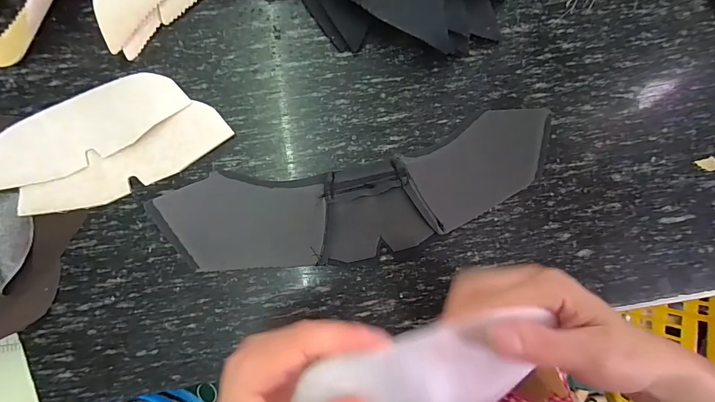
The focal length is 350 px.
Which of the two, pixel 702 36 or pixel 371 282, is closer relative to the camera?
pixel 371 282

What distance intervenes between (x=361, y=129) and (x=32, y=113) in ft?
0.886

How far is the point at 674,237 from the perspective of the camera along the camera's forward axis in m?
0.299

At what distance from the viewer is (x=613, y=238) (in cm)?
29.6

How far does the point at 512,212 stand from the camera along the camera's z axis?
0.295 meters

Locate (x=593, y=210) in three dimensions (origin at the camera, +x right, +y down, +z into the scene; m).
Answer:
(0.202, 0.008, 0.297)

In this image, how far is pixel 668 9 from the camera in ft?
1.039

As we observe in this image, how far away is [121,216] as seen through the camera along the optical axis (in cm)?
28.2

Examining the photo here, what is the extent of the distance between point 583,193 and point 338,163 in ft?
0.694

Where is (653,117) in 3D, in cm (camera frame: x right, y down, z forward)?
(26.1, -7.3, 30.7)

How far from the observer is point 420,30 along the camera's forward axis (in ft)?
0.920

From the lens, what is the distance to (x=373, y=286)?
284 millimetres

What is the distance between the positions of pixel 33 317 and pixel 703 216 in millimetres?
557

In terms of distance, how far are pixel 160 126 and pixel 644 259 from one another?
1.377 ft

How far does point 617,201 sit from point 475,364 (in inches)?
8.44

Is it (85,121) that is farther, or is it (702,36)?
(702,36)

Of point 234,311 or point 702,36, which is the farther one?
point 702,36

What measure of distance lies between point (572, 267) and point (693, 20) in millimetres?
254

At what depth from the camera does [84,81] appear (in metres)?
0.292

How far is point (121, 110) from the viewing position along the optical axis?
284mm

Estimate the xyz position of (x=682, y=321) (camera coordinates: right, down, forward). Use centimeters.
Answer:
(55.2, 20.4, 59.1)
